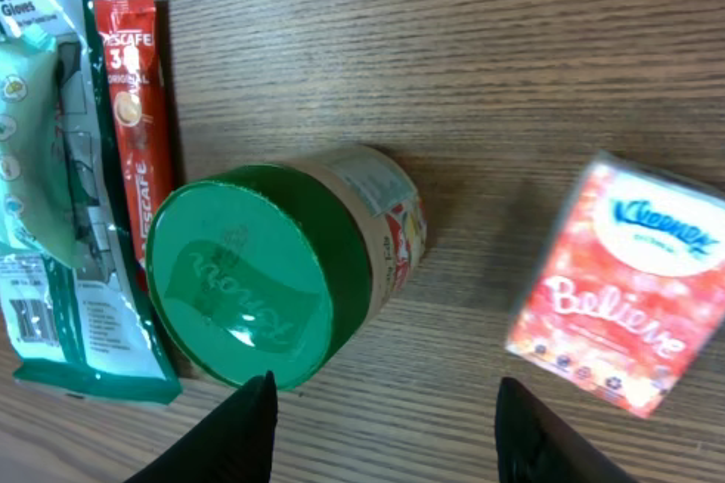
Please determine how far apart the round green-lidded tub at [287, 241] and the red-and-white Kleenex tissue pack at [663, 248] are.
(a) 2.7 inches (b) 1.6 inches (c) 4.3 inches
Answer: c
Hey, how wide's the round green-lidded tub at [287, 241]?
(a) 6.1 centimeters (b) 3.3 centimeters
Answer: a
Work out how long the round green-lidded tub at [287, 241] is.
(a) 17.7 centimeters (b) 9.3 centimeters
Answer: b
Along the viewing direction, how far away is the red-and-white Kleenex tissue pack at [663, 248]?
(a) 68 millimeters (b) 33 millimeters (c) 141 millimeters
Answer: c
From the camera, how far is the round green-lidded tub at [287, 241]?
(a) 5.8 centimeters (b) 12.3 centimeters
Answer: b
